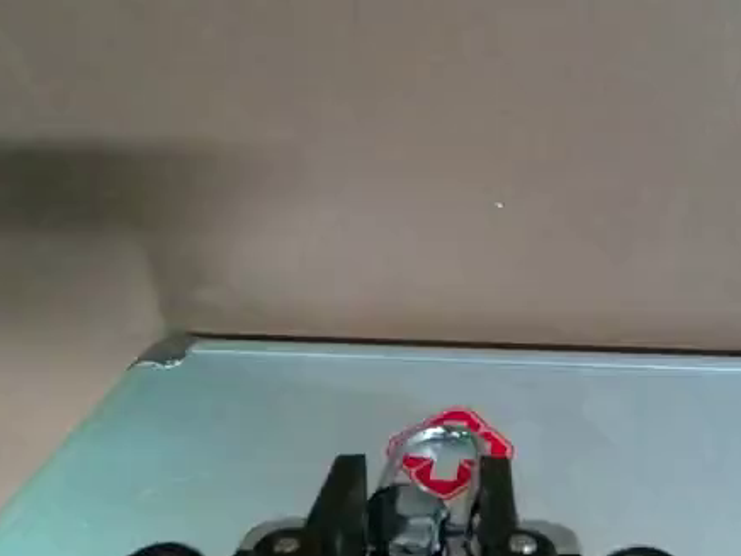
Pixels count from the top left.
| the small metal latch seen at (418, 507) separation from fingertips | 0.016 meters |
